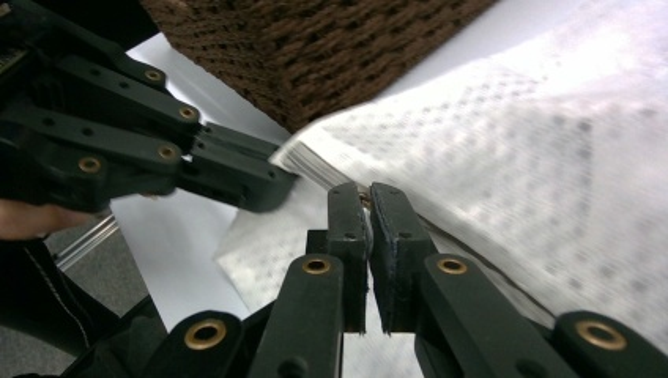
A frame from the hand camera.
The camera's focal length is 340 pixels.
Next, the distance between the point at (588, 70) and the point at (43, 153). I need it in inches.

Estimated: 9.7 inches.

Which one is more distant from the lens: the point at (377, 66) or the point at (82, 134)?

The point at (377, 66) is further.

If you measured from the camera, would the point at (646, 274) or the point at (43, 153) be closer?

The point at (43, 153) sits closer.

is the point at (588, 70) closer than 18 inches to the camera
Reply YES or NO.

YES

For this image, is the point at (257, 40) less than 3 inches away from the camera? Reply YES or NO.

NO

